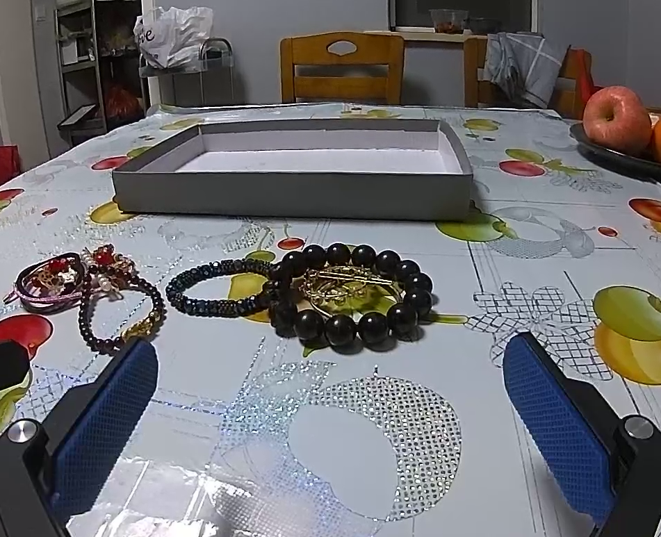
So is the spot at pixel [392, 441] further from the camera than 10 centimetres, would you say? Answer yes or no.
Answer:
Yes
Depth-wise, the spot at pixel [194, 32] or the spot at pixel [447, 272]: which comes first?
Answer:
The spot at pixel [447, 272]
How far is the spot at pixel [552, 182] from where the picture was taken? In cm, please. No need to be exact. Say it as you would aloud.
Answer:
Thirty-eight centimetres
Does the spot at pixel [650, 199] appear deeper in the image than the spot at pixel [352, 35]? Answer yes or no.
Answer:
No
For this image, determine the depth of the spot at pixel [401, 78]. In cm, please. No need to be exact. Say it as you would aloud.
Answer:
One hundred twenty-one centimetres
Any idea how far the spot at pixel [392, 441] is from the spot at pixel [194, 32]? In cm, please. No need to be exact. Say it as you would aloud.
Answer:
One hundred forty-one centimetres
